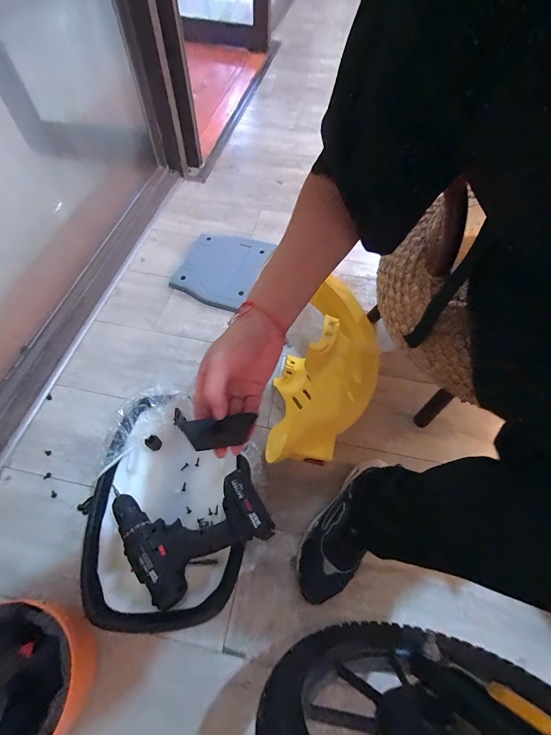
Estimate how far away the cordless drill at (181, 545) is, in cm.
50.0
